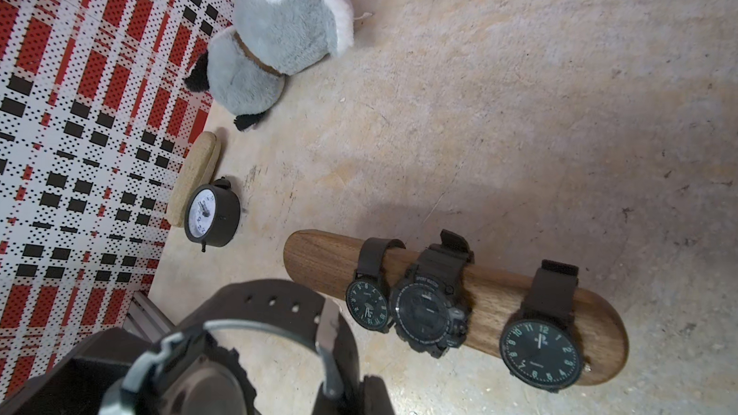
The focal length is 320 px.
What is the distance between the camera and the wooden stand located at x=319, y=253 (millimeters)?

That's 277 mm.

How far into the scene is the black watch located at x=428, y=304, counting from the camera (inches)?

It's roughly 8.1 in from the lens.

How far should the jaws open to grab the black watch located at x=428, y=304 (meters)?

Something like 0.045 m.

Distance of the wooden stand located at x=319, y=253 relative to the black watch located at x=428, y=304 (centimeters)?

I'd say 10.9 cm.

